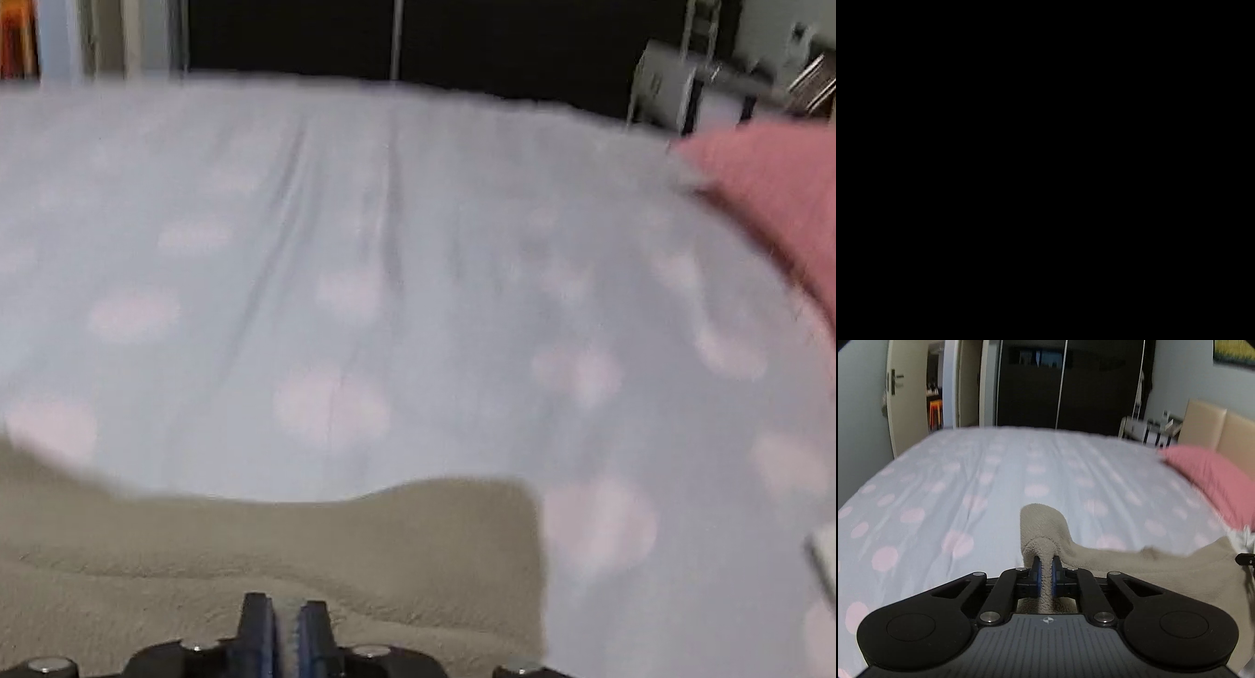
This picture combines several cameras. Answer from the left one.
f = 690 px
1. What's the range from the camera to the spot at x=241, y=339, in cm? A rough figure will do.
48 cm
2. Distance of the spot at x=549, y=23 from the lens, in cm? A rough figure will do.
195 cm
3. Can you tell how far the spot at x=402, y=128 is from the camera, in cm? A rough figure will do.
100 cm
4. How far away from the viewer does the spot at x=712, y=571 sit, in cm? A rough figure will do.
35 cm
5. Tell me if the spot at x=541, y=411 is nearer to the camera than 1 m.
Yes
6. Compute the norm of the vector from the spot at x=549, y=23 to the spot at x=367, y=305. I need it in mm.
1766 mm
